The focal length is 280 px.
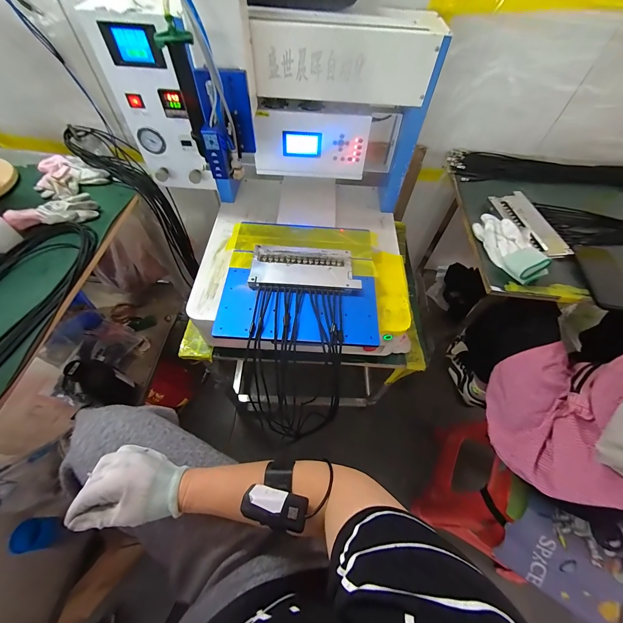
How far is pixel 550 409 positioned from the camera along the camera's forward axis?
552 millimetres

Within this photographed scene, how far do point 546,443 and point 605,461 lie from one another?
0.091m

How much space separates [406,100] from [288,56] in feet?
0.781

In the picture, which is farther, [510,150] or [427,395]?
[427,395]

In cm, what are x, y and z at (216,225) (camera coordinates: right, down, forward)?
(-23.9, -21.7, 71.4)

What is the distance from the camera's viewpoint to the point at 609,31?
607 mm

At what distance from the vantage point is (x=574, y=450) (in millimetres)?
501

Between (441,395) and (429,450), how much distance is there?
0.286 metres

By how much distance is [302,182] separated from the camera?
0.794 meters

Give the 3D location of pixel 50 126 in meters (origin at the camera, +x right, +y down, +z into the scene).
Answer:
(-0.844, -0.597, 0.917)

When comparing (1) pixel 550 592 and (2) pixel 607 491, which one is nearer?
(2) pixel 607 491

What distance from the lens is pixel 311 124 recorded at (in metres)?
0.614

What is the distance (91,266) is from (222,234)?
0.276 meters

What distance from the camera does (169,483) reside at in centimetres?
35.9

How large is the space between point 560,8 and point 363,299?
28.95 inches

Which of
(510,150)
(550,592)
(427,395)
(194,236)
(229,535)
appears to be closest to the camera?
(229,535)

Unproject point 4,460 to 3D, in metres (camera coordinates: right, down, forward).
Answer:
(-0.752, 0.364, 0.694)

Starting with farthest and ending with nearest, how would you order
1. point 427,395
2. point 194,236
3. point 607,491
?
1. point 427,395
2. point 194,236
3. point 607,491

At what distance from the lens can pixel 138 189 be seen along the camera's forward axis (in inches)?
27.24

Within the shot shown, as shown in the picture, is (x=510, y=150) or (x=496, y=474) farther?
(x=510, y=150)

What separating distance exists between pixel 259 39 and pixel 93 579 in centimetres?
128.7

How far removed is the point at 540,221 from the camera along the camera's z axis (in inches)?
25.65

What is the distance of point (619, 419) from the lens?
44.1 cm
